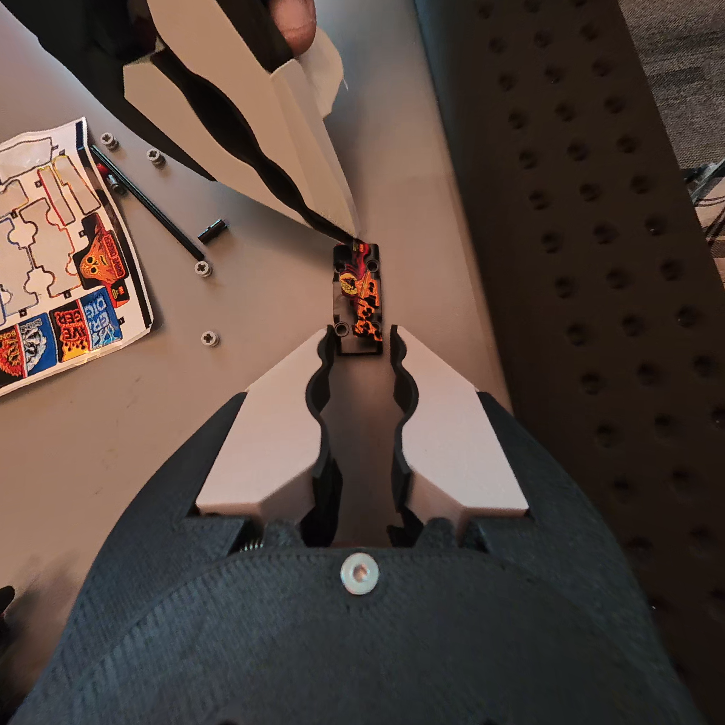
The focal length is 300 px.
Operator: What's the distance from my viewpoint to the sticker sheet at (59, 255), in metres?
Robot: approximately 0.166 metres
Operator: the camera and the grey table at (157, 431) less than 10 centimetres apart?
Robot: no
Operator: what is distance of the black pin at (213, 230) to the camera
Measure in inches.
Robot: approximately 6.3 inches
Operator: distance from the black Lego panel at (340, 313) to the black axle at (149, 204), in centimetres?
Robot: approximately 12.3 centimetres
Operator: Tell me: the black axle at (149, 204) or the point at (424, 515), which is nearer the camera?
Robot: the point at (424, 515)
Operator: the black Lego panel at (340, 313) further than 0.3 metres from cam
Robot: no
